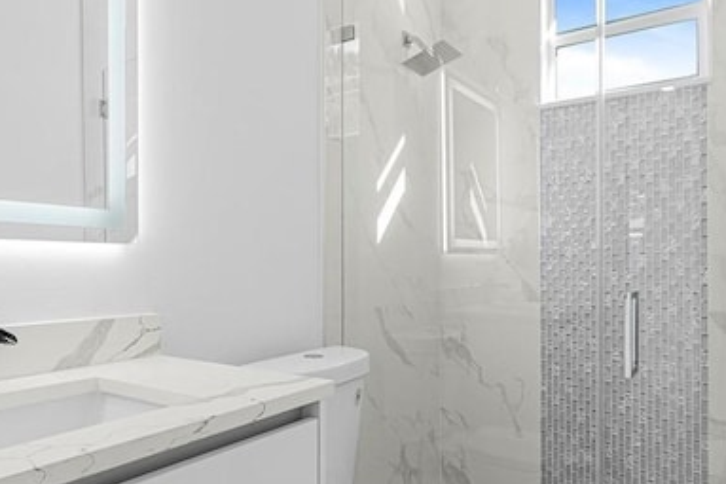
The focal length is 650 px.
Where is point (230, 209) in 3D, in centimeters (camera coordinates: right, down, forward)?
(-33, -8, 163)

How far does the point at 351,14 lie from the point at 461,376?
120 centimetres

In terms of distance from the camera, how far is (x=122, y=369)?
3.96ft

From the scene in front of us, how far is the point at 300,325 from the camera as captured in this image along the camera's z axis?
1.87 meters

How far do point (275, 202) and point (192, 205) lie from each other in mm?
309

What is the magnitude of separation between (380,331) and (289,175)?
601 millimetres

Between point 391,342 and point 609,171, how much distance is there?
84cm

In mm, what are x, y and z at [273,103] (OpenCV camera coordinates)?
(-244, -375, 1801)

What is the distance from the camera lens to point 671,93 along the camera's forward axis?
6.42 feet

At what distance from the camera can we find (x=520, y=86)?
1.94 meters

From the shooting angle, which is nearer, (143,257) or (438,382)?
(143,257)

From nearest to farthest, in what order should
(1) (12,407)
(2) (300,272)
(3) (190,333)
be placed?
(1) (12,407) → (3) (190,333) → (2) (300,272)

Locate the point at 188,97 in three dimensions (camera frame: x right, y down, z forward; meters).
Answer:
(-0.41, -0.33, 1.53)

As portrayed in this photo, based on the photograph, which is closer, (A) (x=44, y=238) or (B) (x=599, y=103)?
(A) (x=44, y=238)

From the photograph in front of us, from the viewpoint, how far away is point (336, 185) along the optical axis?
2054 mm

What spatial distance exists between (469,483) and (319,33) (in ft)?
4.82

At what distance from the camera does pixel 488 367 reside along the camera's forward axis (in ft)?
6.62

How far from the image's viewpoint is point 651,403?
191 cm

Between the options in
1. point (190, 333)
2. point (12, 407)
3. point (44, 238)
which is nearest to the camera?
point (12, 407)

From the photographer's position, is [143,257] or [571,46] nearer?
[143,257]

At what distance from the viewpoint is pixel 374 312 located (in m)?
2.10

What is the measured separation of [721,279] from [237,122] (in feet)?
4.75

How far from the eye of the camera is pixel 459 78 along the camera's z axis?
202 centimetres
